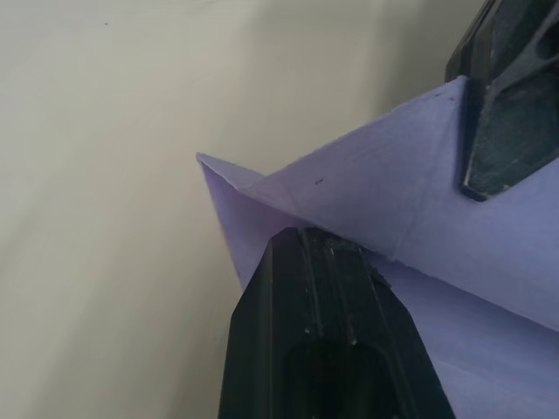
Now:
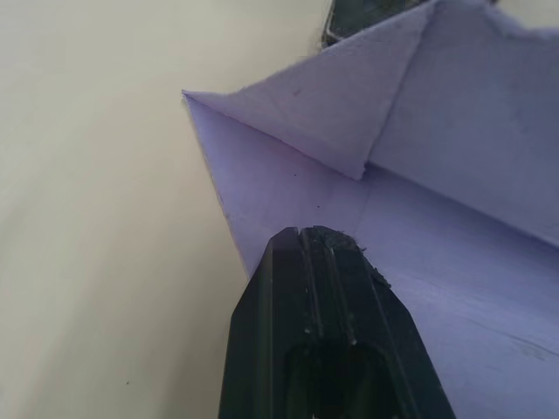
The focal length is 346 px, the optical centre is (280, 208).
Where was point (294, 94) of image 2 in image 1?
moved
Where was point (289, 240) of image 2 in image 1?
on the gripper
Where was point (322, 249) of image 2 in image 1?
on the gripper
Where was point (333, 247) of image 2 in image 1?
on the gripper
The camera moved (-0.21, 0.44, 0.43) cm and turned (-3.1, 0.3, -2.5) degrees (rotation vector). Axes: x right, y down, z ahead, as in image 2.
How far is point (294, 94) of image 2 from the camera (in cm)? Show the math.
Same point in image 1: it moved, so can't triangulate
Depth by eye: about 9.4 cm
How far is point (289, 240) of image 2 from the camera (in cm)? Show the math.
Same point in image 1: it moves with the camera, so can't triangulate
Depth by eye: about 7.7 cm
